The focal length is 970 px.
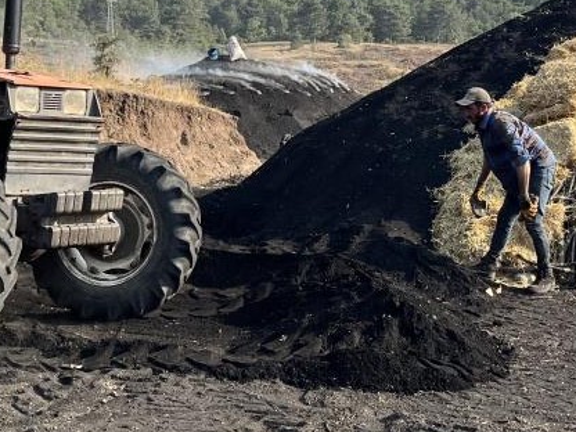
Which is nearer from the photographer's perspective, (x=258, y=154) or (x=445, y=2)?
(x=258, y=154)

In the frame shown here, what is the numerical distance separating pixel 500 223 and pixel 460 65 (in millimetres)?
5529

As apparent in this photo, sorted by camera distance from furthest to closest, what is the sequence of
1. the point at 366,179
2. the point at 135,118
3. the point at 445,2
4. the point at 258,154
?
the point at 445,2
the point at 258,154
the point at 135,118
the point at 366,179

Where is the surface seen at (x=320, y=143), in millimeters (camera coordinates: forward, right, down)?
(12966, 436, -979)

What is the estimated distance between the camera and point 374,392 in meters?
5.39

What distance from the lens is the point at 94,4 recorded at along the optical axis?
225ft

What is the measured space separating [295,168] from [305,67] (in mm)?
18227

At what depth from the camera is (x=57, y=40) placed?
1439 inches

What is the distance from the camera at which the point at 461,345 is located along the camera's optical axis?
20.2ft

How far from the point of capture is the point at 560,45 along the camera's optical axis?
42.9 feet

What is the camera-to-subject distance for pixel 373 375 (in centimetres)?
554

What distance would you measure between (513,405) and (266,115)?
64.2 feet

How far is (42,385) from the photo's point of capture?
204 inches

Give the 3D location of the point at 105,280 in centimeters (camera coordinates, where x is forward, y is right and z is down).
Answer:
(671, -127, 45)

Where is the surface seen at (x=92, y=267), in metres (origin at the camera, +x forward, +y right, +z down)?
(6.79, -1.38, 0.37)

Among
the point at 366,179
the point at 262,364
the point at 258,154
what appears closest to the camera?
the point at 262,364

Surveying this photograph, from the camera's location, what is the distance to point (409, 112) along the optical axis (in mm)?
12531

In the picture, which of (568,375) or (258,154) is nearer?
(568,375)

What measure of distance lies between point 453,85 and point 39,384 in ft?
29.3

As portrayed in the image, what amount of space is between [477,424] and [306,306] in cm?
213

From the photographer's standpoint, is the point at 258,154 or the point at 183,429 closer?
the point at 183,429

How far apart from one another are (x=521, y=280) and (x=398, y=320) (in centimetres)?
283

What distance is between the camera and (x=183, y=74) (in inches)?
1071
